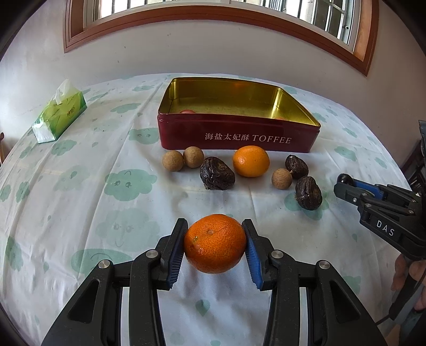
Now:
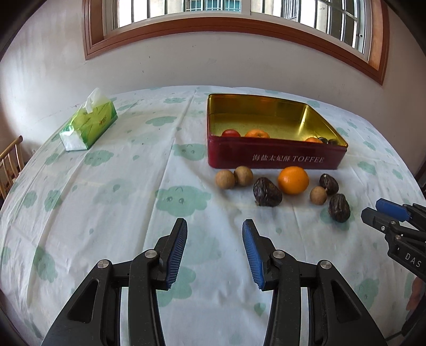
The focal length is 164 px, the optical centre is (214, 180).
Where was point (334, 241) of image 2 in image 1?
[301, 231]
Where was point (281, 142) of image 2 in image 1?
[236, 119]
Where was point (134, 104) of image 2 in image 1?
[105, 93]
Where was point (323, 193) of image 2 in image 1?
[287, 176]
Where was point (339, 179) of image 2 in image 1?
[310, 162]
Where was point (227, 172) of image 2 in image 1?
[174, 152]
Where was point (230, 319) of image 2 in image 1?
[169, 315]
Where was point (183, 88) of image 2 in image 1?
[154, 76]
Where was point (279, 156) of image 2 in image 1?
[236, 135]
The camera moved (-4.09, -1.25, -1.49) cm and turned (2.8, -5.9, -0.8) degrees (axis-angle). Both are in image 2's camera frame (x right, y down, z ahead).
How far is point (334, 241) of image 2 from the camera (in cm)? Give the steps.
Same point in image 1: (301, 231)
Lens distortion: too large to triangulate
Estimated depth ≈ 14.9 cm
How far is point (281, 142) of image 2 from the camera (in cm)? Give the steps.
Same point in image 1: (236, 119)
Lens distortion: too large to triangulate
Estimated depth ≈ 19.6 cm
